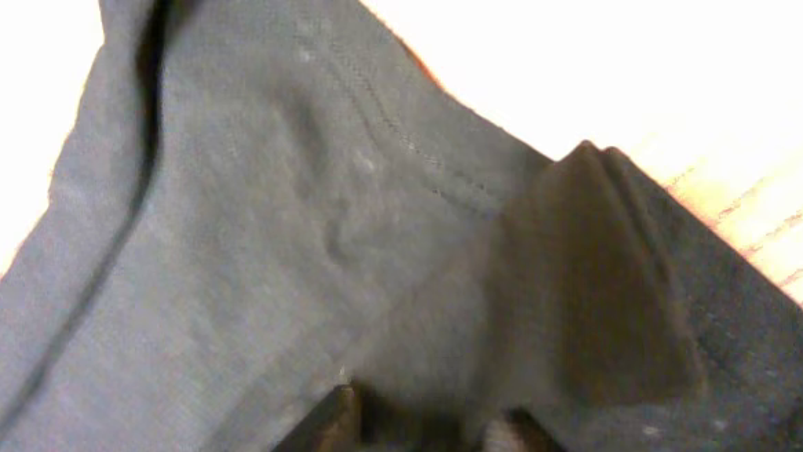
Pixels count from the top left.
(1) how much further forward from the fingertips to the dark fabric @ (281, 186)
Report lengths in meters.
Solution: approximately 0.059 meters
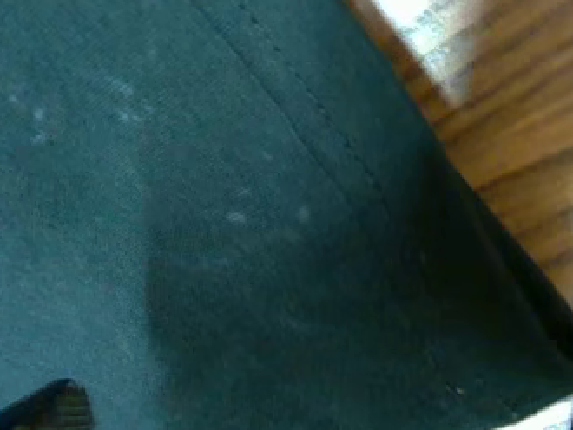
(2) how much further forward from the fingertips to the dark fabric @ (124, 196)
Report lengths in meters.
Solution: approximately 0.021 meters
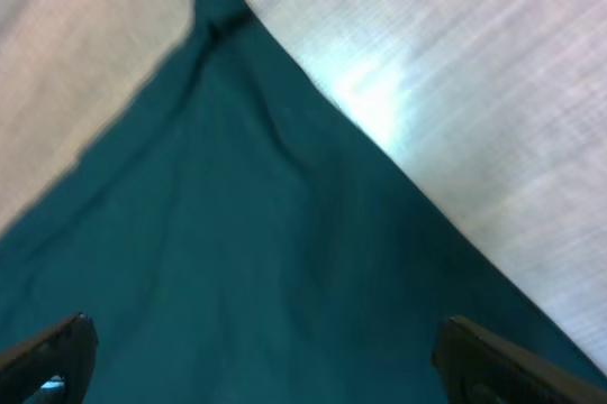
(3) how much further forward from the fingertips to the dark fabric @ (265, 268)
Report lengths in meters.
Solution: approximately 0.160 meters
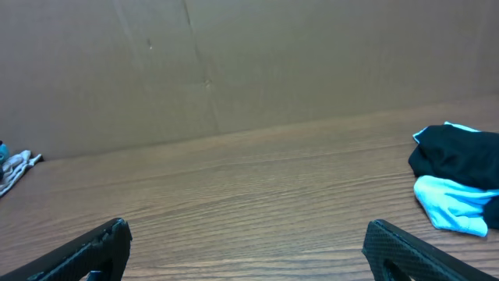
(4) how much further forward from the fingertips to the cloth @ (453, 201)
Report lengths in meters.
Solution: approximately 0.166 meters
